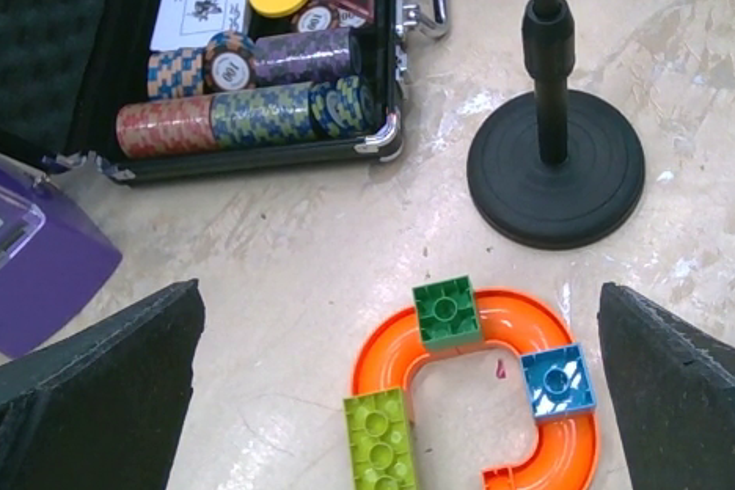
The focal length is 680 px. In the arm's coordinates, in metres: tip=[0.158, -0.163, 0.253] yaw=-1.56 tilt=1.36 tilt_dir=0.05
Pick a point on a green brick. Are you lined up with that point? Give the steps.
Green brick: pixel (377, 410)
Spot straight below the gripper: (502, 453)
Offset right in the image ~ -0.062 m
Offset up in the image ~ 0.019 m
Image right, in the arm's axes = (cos(yaw), sin(yaw)) = (cos(-1.56), sin(-1.56)) = (0.011, -1.000)
Image up, in the arm's axes = (-sin(yaw), cos(yaw)) = (1.000, 0.011)
Move = offset right * image right + offset up * image up = -0.062 * (0.011, -1.000) + 0.019 * (1.000, 0.011) = (0.018, 0.062) m
Goal = tip + move = (0.158, -0.163) + (0.018, 0.062) = (0.176, -0.101) m
Distance to move = sqrt(0.018**2 + 0.062**2) = 0.065 m
Lined up (within 0.02 m)? 0.065 >= 0.02, so no
